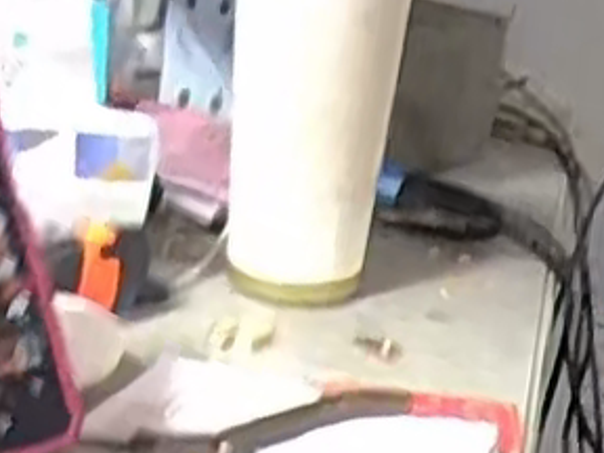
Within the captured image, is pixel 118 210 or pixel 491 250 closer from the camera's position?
pixel 118 210

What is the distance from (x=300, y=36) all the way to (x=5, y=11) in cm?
23.2

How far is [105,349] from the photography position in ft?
1.838

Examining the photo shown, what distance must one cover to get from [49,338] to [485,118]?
22.67 inches

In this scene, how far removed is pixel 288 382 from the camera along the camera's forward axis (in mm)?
565

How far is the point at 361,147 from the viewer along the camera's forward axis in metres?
0.636

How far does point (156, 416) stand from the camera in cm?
52.0

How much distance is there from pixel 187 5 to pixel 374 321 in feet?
0.842

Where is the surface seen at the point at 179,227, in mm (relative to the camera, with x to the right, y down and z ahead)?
(-64, 0, 730)

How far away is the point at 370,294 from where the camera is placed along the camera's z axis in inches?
26.98

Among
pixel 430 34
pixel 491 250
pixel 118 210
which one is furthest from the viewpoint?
pixel 430 34

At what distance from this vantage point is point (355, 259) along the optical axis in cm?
66.1

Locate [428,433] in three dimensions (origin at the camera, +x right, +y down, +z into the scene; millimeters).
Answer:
(49, 80, 523)

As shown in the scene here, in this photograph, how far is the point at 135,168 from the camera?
0.619m

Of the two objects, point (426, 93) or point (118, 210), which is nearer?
point (118, 210)

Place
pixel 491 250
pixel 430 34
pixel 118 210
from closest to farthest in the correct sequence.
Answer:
pixel 118 210 < pixel 491 250 < pixel 430 34

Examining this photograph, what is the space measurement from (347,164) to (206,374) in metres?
0.137

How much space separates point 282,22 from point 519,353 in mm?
189

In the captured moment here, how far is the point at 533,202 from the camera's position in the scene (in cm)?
88.4

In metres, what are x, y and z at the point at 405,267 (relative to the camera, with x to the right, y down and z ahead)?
(0.056, 0.022, 0.726)

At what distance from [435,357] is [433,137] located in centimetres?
34.2

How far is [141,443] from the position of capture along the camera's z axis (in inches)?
18.60
